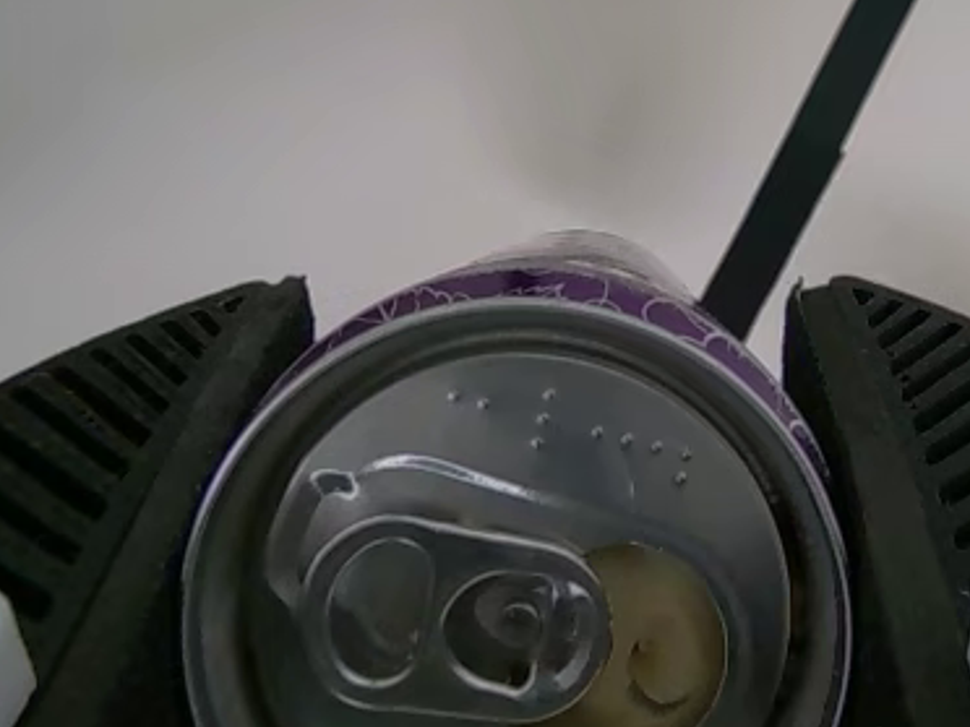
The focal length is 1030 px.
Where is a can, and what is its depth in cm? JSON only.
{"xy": [514, 582], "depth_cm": 8.1}
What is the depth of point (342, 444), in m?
0.087
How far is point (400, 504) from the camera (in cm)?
8.5
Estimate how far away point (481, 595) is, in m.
0.081
